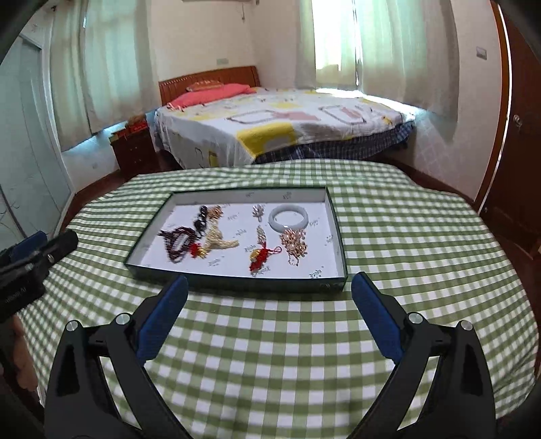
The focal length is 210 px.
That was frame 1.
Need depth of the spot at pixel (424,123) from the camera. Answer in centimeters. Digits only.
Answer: 116.3
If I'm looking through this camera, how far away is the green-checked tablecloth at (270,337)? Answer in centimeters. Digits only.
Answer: 21.2
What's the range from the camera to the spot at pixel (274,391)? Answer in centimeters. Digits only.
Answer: 16.0
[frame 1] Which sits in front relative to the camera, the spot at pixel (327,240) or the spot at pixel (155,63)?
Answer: spot at pixel (327,240)
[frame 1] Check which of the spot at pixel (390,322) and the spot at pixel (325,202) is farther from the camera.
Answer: spot at pixel (325,202)
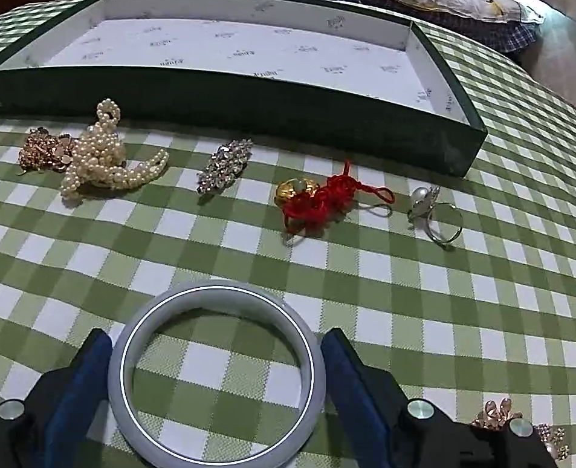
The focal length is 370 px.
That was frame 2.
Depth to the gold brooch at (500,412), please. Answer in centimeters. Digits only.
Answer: 11.7
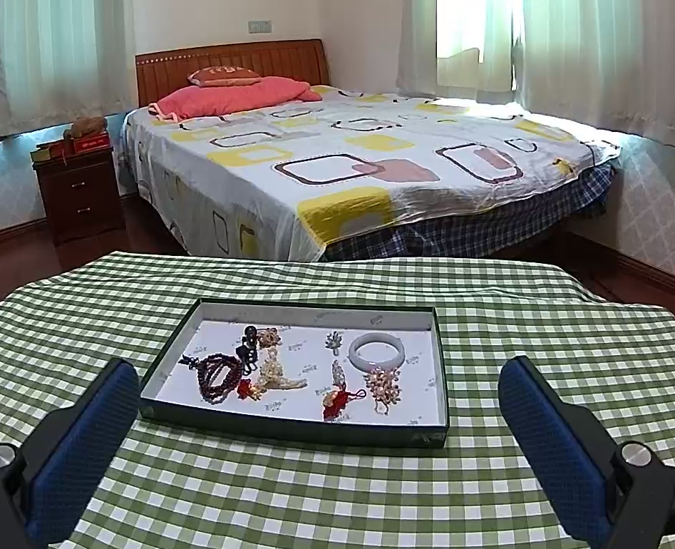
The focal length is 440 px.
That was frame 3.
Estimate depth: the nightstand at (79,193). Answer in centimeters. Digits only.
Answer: 206.1
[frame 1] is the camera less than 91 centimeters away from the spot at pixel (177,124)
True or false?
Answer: false
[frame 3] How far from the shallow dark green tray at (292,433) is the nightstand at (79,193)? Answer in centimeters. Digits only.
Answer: 220.5
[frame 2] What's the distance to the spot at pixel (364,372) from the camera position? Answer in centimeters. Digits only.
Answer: 9.2
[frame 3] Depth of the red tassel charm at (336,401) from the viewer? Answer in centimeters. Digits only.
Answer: 47.8
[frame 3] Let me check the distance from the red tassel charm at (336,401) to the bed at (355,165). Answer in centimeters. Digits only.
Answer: 73.4
